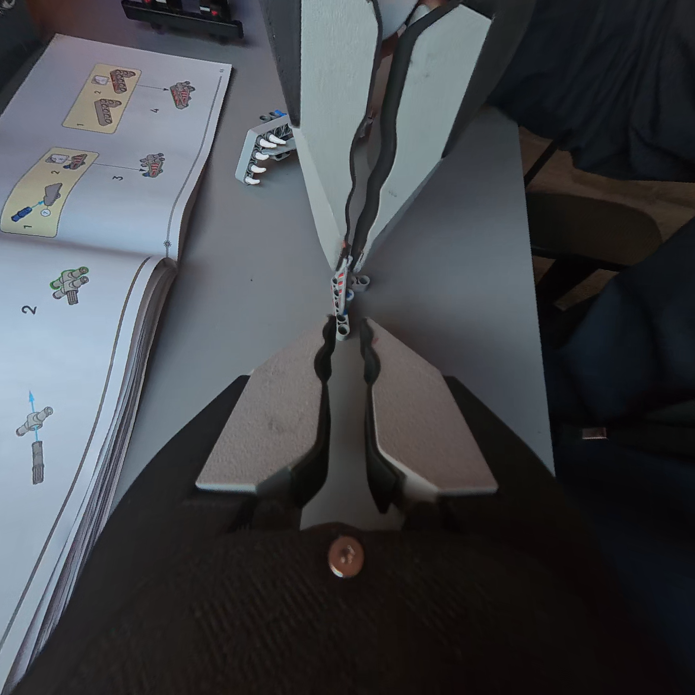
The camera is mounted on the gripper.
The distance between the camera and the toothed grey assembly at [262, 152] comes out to 192 mm.
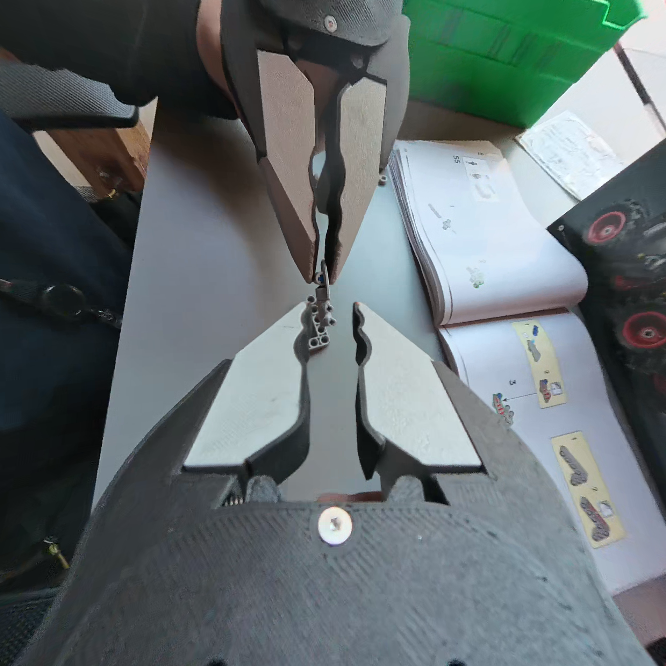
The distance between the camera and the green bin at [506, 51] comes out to 249 mm.
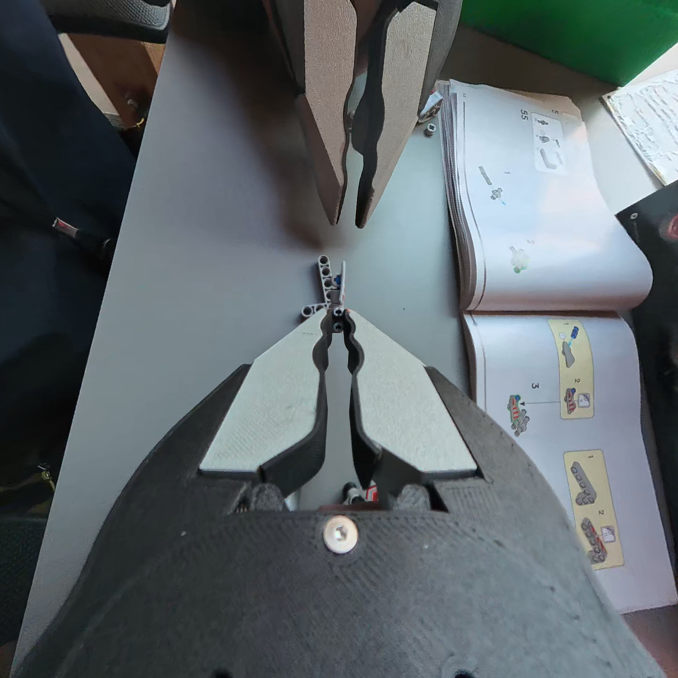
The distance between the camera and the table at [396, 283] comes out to 198 mm.
